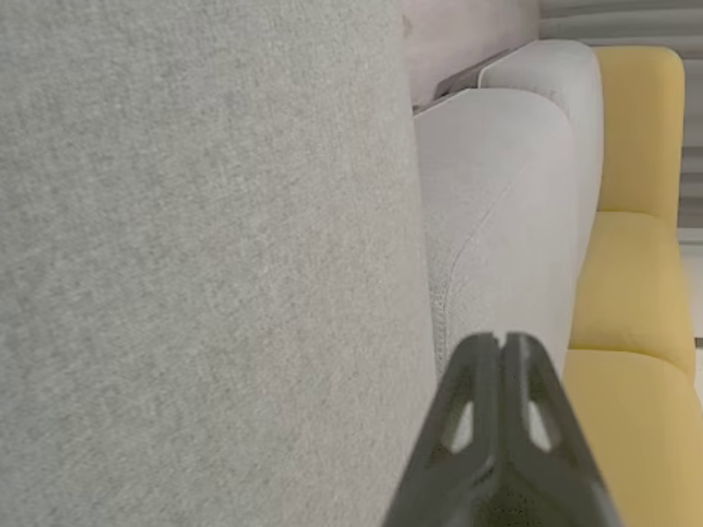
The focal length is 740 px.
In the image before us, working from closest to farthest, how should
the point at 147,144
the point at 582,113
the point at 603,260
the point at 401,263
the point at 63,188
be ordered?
the point at 63,188, the point at 147,144, the point at 401,263, the point at 582,113, the point at 603,260

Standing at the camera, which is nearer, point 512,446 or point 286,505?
point 512,446

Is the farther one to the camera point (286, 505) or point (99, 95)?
point (286, 505)

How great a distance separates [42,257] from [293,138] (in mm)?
103

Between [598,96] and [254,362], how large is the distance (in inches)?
90.03

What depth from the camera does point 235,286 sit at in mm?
203

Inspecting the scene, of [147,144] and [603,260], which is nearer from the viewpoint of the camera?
[147,144]

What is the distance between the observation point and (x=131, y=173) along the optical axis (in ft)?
0.548

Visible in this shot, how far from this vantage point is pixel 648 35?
336.9 cm

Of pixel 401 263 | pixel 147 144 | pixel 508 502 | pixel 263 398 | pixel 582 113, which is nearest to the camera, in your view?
pixel 508 502

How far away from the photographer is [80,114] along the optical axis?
154 mm

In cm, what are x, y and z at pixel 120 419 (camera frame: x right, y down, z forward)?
(-4.8, 3.3, 16.5)

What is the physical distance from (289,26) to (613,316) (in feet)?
5.749

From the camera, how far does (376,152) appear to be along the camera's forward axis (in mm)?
307

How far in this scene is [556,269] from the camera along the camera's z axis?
1.106 metres

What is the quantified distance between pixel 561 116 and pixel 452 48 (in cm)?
56.0

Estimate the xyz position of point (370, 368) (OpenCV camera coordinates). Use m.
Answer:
(0.008, 0.042, 0.293)

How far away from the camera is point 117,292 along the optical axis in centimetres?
16.4

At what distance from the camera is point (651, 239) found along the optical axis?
2421mm

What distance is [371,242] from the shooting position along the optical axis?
29.9 cm

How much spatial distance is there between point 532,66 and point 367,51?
5.323ft

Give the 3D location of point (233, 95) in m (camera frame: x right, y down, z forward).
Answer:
(-0.030, -0.044, 0.202)

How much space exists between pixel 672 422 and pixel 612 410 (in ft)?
0.405
